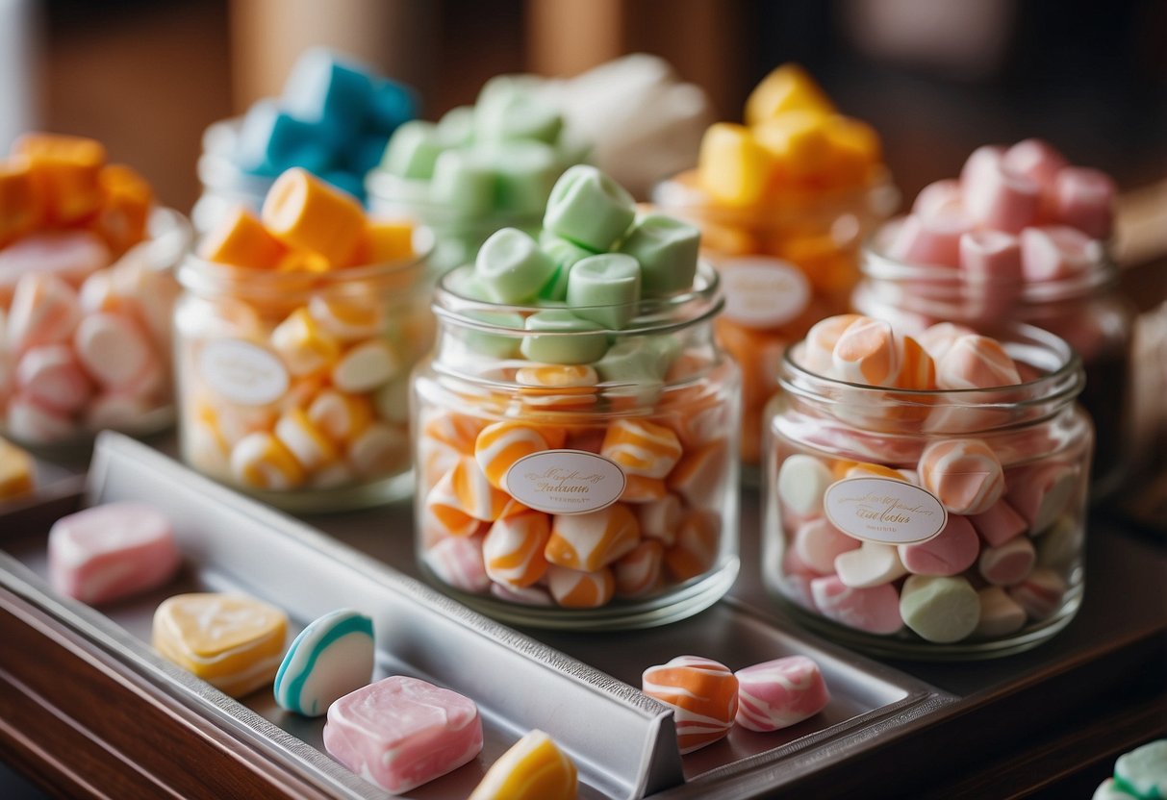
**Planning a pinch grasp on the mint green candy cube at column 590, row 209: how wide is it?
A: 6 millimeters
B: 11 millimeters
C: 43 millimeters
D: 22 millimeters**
D

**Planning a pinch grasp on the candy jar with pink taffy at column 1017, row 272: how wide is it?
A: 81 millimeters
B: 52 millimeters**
A

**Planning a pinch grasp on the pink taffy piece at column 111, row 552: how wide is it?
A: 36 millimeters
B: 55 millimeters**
A

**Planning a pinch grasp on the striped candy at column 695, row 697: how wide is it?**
22 millimeters

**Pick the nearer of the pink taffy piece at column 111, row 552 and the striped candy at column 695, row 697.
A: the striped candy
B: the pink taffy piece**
A

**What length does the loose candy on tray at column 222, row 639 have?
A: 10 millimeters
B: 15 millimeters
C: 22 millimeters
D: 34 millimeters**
D

